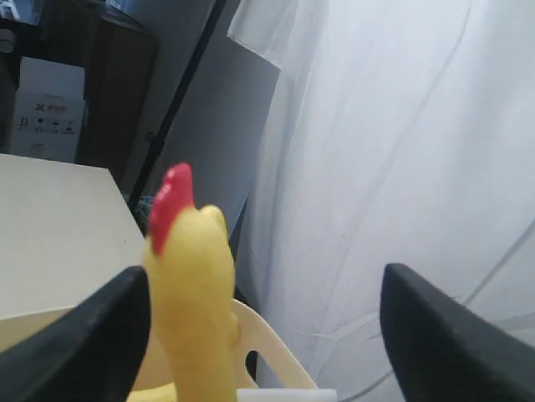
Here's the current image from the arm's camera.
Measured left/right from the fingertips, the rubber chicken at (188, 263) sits 2.5 cm left.
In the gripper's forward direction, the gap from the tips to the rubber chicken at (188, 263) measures 1.6 cm.
